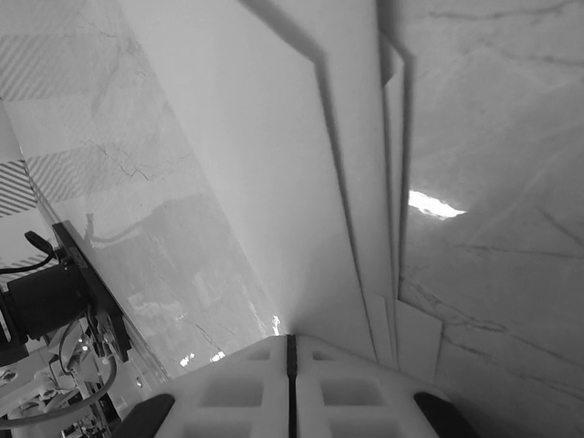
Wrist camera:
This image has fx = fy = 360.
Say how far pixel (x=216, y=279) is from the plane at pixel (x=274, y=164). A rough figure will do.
61 millimeters or so.
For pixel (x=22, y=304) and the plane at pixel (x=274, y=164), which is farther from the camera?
Pixel (x=22, y=304) is deeper.
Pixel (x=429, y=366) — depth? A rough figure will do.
It's 64 millimeters away.
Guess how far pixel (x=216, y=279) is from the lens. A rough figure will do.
That's 123 millimeters.
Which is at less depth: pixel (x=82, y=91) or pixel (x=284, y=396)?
That would be pixel (x=284, y=396).
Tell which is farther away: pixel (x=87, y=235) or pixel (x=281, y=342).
pixel (x=87, y=235)
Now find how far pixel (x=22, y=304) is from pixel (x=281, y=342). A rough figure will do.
Around 348 millimeters, point to point.
